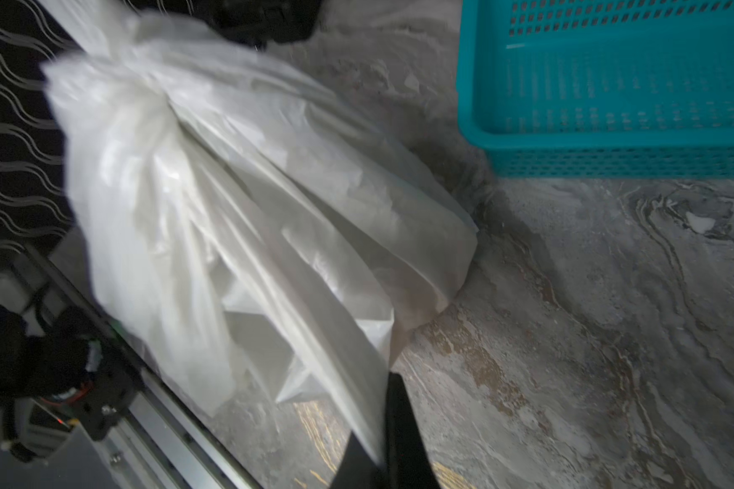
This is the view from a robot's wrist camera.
Question: What's the left-right and up-down distance between where the gripper is pointing and the teal perforated basket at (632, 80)? No need to be exact.
Answer: right: 0.28 m / up: 0.09 m

Question: If the hand keeps moving straight where it points, how far until the fingertips are level with the teal perforated basket? No need to be exact.
Answer: 0.31 m

